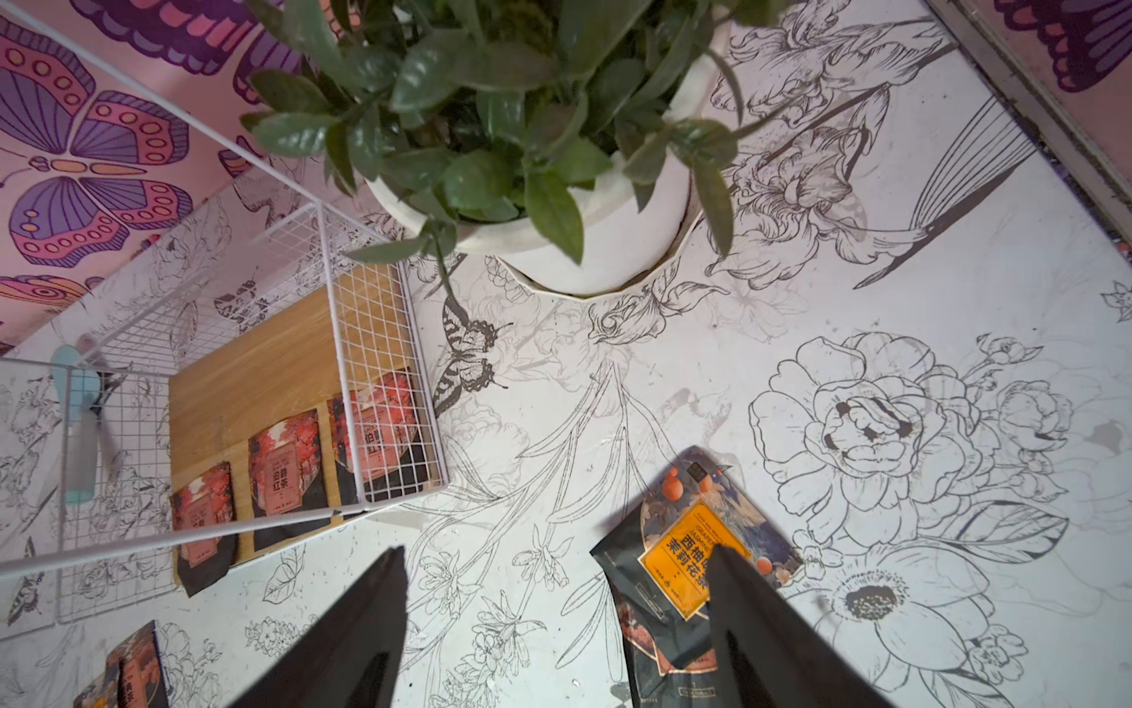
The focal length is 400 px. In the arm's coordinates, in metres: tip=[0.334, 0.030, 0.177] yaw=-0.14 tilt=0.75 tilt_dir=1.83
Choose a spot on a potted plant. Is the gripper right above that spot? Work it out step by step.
Potted plant: pixel (526, 122)
Going straight down, the gripper lands at: (647, 494)
Offset right in the picture ≈ -0.006 m
Offset up in the picture ≈ 0.109 m
Picture right, in the arm's axes = (cos(yaw), sin(yaw)) = (cos(-0.14), sin(-0.14)) = (0.990, -0.140)
Picture up, in the arm's axes = (-sin(yaw), cos(yaw)) = (0.140, 0.990)
Move = offset right × picture right + offset up × picture up = -0.006 × (0.990, -0.140) + 0.109 × (0.140, 0.990) = (0.009, 0.109) m
Target = tip + move = (0.334, 0.030) + (0.009, 0.109) = (0.343, 0.139) m
Length of the move = √(0.009² + 0.109²) = 0.109 m
Lined up (within 0.02 m)? 0.109 ≥ 0.02, so no
